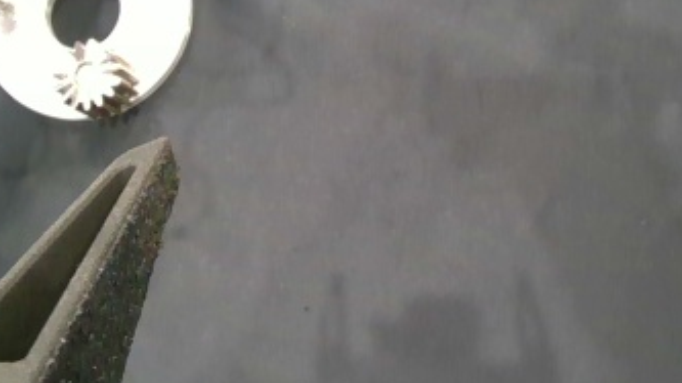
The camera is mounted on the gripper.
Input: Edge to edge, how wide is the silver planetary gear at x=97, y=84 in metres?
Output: 0.04 m
